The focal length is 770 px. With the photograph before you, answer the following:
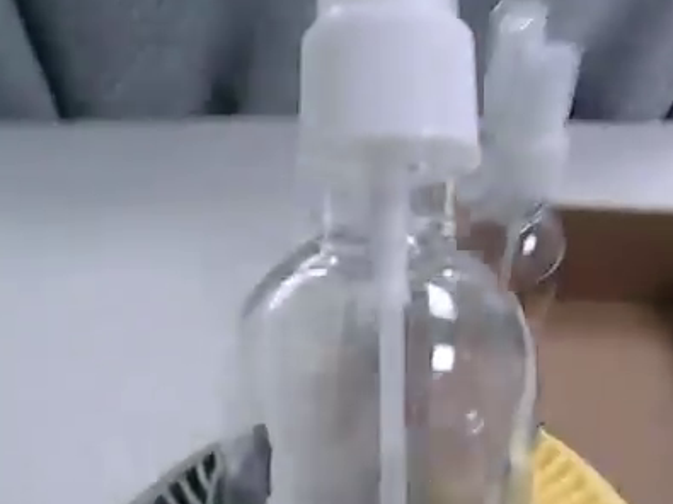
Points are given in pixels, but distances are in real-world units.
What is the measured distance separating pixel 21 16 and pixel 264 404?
0.451 meters

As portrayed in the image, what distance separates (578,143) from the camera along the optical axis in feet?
1.792

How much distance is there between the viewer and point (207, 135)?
1.637ft

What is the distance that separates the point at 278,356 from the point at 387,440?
0.023 meters

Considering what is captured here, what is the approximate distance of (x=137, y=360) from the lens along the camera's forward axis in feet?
1.152

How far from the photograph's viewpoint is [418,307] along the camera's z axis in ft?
0.396

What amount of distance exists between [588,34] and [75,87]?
1.128 feet

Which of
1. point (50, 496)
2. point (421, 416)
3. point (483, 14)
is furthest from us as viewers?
point (483, 14)

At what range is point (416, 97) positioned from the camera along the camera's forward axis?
0.124m

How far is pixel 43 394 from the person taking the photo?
335 millimetres

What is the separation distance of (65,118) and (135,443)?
0.279 m

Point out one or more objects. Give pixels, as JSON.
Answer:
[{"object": "clear bottle", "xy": [382, 377]}]

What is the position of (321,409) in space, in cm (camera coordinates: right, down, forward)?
(-0.2, 2.5, 12.1)

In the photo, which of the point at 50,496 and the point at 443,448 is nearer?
the point at 443,448

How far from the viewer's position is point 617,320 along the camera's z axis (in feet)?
1.320

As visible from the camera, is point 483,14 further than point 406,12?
Yes

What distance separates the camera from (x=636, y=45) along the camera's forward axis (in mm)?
535

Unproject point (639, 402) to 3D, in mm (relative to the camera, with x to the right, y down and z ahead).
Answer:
(145, 72, 362)
